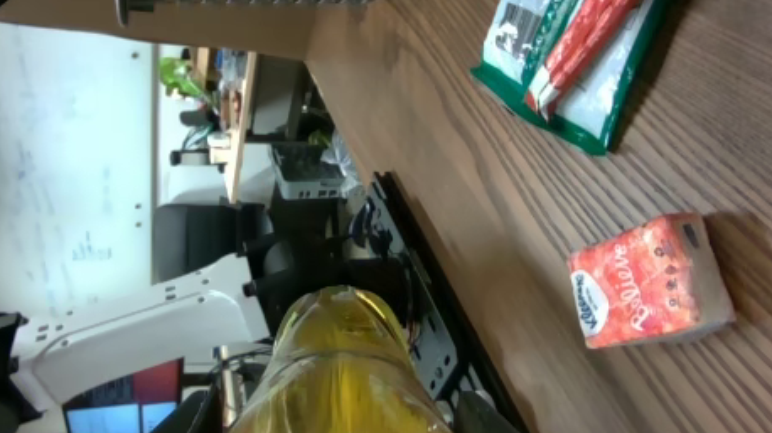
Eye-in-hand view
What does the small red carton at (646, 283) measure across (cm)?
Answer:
7.2 centimetres
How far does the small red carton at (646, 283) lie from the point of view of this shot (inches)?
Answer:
10.3 inches
